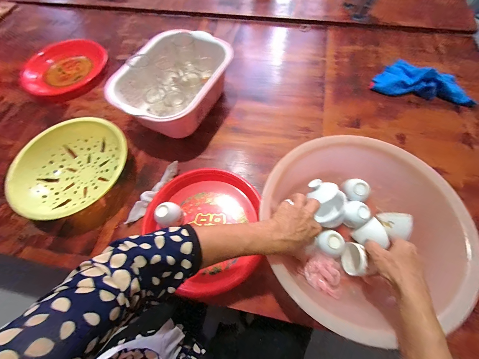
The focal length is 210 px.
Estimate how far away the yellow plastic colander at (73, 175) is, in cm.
49.9
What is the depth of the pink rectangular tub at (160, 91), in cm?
54.7
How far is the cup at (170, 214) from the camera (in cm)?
43.7
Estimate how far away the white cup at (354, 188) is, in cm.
42.7
